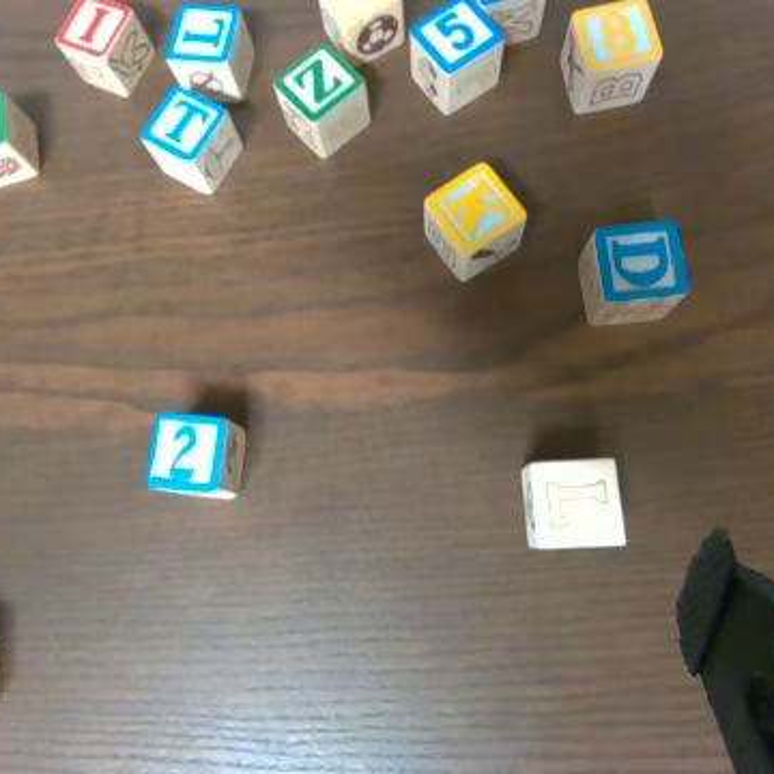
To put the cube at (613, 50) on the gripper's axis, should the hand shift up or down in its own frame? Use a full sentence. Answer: For pointing at the cube at (613, 50), the required vertical shift in the gripper's frame is up.
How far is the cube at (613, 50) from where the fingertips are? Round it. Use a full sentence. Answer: Measured at the fingertips, my distance to the cube at (613, 50) is 28 cm.
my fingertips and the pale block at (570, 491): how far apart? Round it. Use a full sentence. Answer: The distance from the fingertips to the pale block at (570, 491) is 18 cm.
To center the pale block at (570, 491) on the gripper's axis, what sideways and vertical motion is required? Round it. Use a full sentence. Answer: The sideways and vertical offset from the gripper's axis to the pale block at (570, 491) is 9 cm to the right and 6 cm down.
